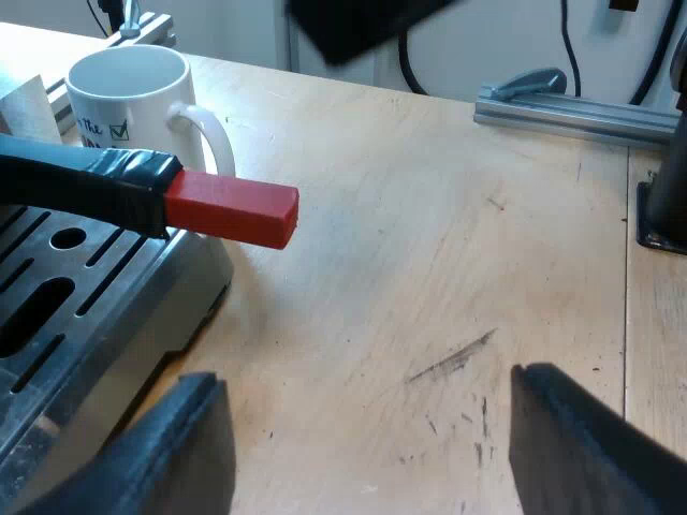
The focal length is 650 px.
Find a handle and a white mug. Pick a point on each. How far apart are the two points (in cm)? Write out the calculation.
Handle: at (196, 115), depth ≈ 42.0 cm
White mug: at (132, 99), depth ≈ 40.8 cm
Difference in the image plane ≈ 3.8 cm
Depth difference = 42.0 - 40.8 = 1.2 cm
Straight-line distance = √(difference in the image plane² + depth difference²) = √(3.8² + 1.2²) = 4.0 cm
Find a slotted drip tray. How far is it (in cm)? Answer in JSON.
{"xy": [101, 299], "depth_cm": 32.8}
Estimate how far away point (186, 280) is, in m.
0.359
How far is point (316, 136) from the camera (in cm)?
56.1
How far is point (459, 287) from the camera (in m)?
0.426
